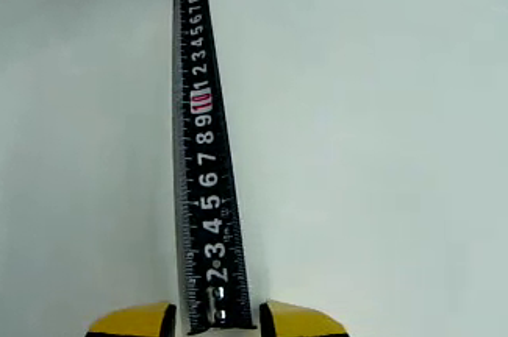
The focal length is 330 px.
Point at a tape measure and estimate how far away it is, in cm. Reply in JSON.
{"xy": [214, 276], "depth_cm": 11.9}
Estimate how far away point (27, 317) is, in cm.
12.5
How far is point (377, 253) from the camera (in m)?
0.137
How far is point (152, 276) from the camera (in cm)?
13.5
